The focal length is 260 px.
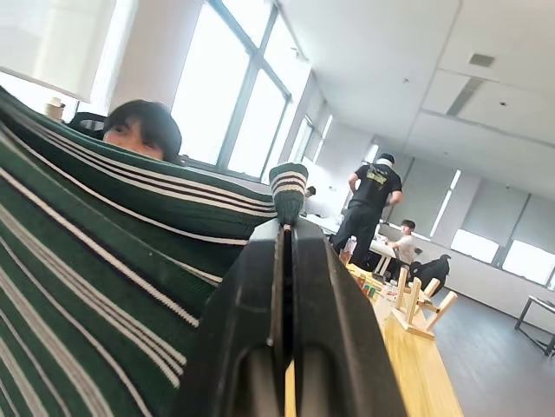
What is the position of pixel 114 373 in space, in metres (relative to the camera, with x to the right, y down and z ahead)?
(-0.078, 0.071, 0.122)

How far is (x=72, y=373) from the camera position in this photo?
129 millimetres

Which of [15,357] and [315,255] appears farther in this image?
[15,357]

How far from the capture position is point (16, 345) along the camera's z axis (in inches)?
5.46

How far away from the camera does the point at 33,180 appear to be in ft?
0.458

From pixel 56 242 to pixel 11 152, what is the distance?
2.51 inches

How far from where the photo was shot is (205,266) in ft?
0.369

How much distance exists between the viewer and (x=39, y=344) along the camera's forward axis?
0.136 meters

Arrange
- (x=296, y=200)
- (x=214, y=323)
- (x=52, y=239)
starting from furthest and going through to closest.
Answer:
(x=52, y=239) > (x=296, y=200) > (x=214, y=323)

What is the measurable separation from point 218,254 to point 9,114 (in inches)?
6.06

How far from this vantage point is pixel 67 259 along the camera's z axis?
12.7 cm

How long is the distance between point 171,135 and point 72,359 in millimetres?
902

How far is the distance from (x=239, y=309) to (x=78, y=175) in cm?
12.9

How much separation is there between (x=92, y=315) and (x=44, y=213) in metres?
0.060

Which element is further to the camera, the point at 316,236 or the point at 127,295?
the point at 127,295

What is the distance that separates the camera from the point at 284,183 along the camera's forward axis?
0.328ft

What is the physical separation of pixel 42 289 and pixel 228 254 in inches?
3.95

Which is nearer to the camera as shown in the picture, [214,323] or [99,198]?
[214,323]

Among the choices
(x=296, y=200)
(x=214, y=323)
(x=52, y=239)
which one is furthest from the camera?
(x=52, y=239)

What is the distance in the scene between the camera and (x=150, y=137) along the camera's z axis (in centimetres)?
85.7

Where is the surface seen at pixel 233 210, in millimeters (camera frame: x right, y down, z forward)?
(-20, -4, 111)

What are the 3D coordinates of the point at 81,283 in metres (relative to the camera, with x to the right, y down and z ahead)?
(-0.094, 0.030, 0.124)

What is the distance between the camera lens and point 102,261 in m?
0.121
